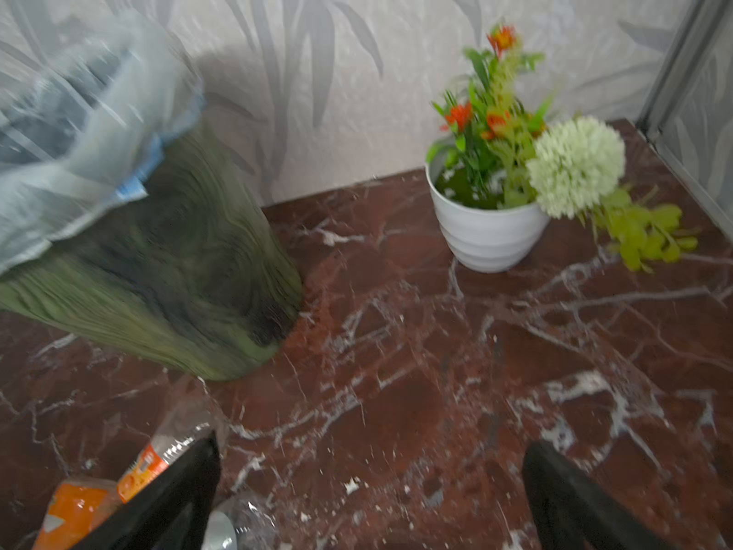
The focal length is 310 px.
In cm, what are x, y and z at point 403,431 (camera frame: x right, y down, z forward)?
(3.5, 14.2, 29.9)

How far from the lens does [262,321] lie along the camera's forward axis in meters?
0.339

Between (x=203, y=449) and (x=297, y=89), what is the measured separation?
442 mm

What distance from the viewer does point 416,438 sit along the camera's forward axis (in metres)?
0.293

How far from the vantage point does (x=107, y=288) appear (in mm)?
214

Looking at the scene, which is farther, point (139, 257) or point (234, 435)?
point (234, 435)

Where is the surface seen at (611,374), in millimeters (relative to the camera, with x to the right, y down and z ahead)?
(223, 84, 280)

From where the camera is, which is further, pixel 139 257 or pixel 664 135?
pixel 664 135

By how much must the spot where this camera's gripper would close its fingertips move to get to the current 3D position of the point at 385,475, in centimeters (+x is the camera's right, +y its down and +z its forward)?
(1.8, 12.2, 19.0)

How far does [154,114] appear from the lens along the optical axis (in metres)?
0.182

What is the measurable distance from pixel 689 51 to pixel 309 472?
0.615 metres

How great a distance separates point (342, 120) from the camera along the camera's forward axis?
1.496ft

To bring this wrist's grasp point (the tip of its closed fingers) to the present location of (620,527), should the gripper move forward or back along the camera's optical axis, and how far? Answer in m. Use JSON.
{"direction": "back", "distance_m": 0.033}

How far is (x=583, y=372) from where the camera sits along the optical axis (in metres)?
0.286

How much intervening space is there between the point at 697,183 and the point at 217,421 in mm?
667

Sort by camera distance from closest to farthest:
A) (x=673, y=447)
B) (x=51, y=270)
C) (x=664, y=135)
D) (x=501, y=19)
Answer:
(x=51, y=270)
(x=673, y=447)
(x=501, y=19)
(x=664, y=135)

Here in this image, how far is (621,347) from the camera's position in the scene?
0.949 ft

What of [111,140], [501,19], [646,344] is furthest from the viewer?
[501,19]

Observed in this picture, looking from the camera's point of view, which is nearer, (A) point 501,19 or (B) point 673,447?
(B) point 673,447

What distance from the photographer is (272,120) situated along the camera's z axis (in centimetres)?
45.5

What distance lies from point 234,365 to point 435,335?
0.227m

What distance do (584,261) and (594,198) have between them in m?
0.149

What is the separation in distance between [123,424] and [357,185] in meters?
0.440

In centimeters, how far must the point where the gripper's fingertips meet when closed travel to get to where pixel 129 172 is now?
19.0

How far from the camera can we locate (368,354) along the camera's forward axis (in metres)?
0.348

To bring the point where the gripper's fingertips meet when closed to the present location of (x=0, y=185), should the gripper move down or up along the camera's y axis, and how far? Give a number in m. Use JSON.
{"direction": "up", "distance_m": 0.091}

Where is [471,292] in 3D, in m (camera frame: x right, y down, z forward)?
(0.120, 0.019, 0.355)
